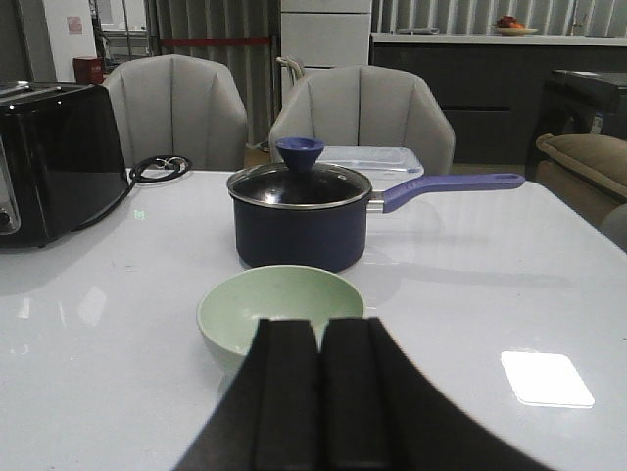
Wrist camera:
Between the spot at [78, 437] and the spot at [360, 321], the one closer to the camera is the spot at [360, 321].
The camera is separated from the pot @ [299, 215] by 50.6 centimetres.
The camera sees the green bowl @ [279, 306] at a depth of 45.4 centimetres.
